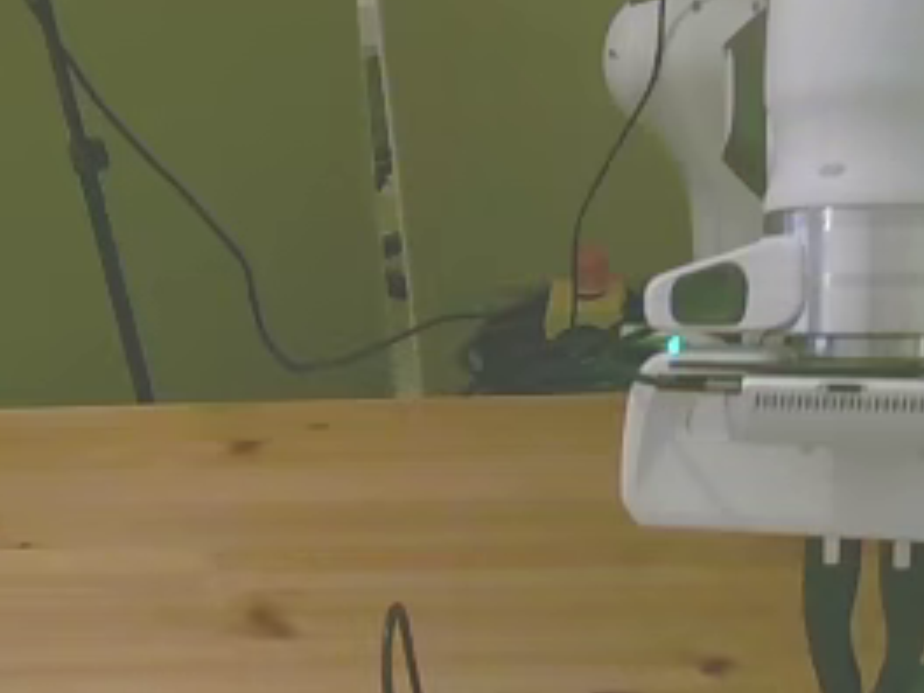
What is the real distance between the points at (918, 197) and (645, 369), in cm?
12.3
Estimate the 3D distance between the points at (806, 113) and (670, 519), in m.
0.165
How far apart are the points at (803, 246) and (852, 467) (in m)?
0.087
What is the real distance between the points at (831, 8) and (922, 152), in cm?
5.9
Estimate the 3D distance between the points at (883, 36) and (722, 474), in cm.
17.2
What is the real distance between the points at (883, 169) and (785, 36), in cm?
6.3
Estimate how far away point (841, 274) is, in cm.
48.7
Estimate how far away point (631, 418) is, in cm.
54.5
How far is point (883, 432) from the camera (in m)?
0.518
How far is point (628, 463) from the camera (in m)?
0.550
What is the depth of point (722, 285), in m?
0.513
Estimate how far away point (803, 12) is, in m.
0.485
